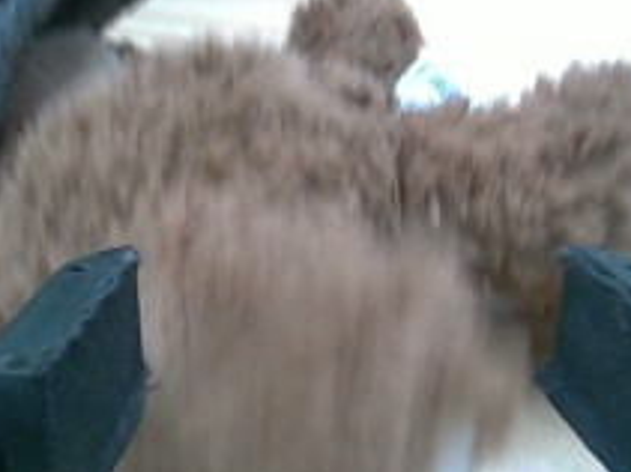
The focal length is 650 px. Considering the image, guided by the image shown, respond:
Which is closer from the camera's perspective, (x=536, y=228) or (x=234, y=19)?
(x=536, y=228)

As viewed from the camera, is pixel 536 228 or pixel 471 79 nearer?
pixel 536 228

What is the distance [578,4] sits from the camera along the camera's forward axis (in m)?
0.395

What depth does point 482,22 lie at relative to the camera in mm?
406

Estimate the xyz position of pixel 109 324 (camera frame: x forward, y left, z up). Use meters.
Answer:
(0.083, 0.027, -0.011)

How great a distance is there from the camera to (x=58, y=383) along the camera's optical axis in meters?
0.068

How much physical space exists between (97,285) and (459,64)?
324 mm

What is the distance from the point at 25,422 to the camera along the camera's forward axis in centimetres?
6.5

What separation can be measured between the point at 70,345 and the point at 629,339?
0.069m

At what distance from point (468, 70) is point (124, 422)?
321mm

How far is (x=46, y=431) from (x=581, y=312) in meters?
0.072

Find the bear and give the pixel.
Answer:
[288, 192]

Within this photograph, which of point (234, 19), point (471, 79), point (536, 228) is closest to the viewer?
point (536, 228)

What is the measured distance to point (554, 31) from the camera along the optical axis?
37.6 cm

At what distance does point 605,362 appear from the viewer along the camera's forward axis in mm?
89

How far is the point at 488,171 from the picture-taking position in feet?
0.583

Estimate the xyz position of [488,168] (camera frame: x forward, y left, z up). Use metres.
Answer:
(0.178, -0.047, 0.018)

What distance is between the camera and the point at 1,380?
0.211 feet
